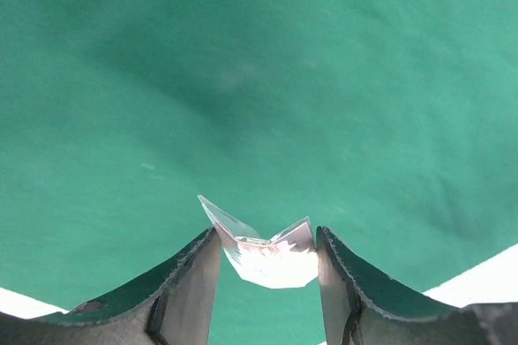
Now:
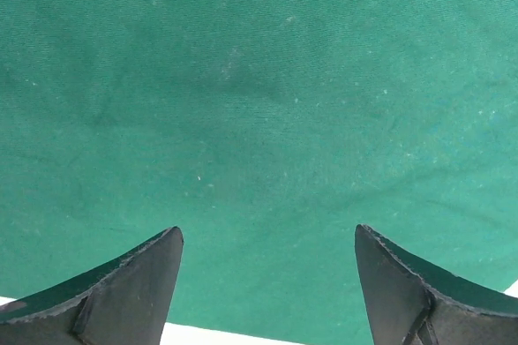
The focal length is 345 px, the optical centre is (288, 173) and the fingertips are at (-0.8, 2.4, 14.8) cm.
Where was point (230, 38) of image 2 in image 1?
[249, 53]
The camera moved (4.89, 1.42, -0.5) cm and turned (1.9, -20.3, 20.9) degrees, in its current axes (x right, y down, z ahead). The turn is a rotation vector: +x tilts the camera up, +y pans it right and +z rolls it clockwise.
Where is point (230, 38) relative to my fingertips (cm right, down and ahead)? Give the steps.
In image 1: (249, 53)
Lens distortion: small
Corrected for the turn = (249, 53) rotated by (-1.9, 20.3, -20.9) degrees = (331, 65)
Disparity in x = 331 − 230 = 101 px
Pixels from centre = 331 − 288 = 43 px
Depth = (focal length × move right − pixels from centre × move ahead) / disparity = (345 × 4.89 − 43 × (-0.5)) / 101 = (1687.05 − (-21.5)) / 101 = 1708.55 / 101 = 16.9 cm
Right of the camera = (x − centre x) × depth / focal length = (230 − 288) × 16.9 / 345 = -2.8 cm
Down from the camera = (y − centre y) × depth / focal length = (38 − 173) × 16.9 / 345 = -6.6 cm
From the fingertips = (right, down, depth) − fingertips = (-2.8, -6.6, 16.9) − (-0.8, 2.4, 14.8) = (-2.0, -9.0, 2.1) cm
Between the fingers? no
